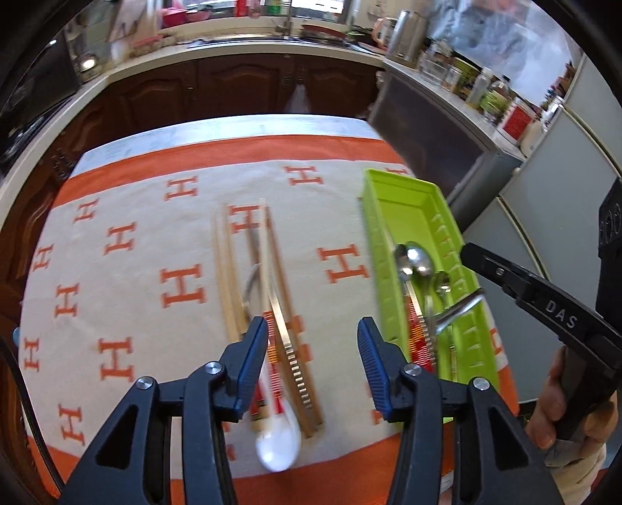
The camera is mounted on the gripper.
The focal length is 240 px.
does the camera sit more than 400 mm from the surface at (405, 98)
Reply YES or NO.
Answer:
YES.
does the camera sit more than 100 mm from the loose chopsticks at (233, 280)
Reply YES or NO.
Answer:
YES.
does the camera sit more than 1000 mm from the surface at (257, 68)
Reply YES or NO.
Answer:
NO.
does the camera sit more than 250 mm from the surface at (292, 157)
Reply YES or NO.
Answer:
YES.
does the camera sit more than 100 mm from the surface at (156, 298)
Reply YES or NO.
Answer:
YES.
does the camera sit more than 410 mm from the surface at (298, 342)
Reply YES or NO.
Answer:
NO.
